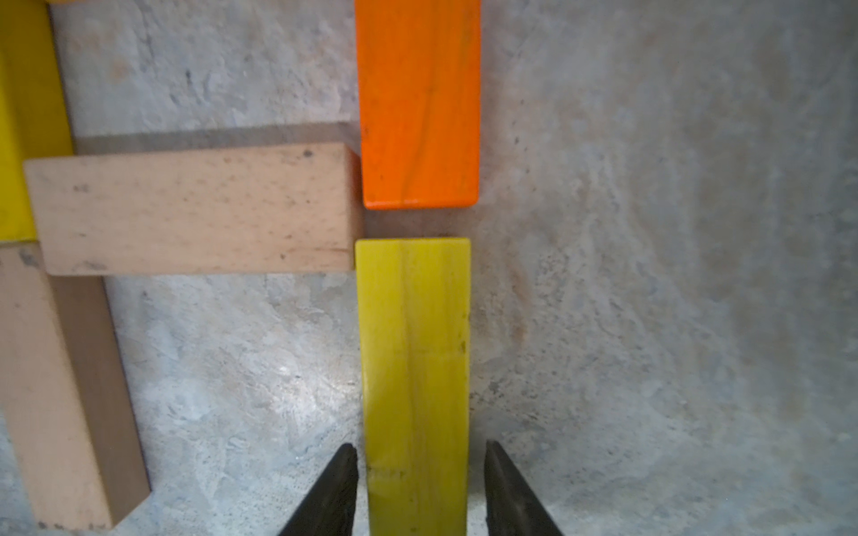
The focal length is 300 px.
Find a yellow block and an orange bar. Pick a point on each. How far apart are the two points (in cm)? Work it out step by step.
Yellow block: pixel (416, 371), depth ~ 8.0 cm
Orange bar: pixel (418, 102), depth ~ 7.1 cm
Offset in the image plane ~ 6.2 cm
Depth offset = 8.0 - 7.1 = 0.9 cm
Straight-line distance = sqrt(offset in the image plane**2 + depth offset**2) = sqrt(6.2**2 + 0.9**2) = 6.3 cm
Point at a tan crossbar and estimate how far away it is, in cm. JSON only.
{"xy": [195, 209], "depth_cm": 8.0}
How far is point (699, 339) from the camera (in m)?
0.091
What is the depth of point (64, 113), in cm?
9.1
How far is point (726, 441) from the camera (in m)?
0.095
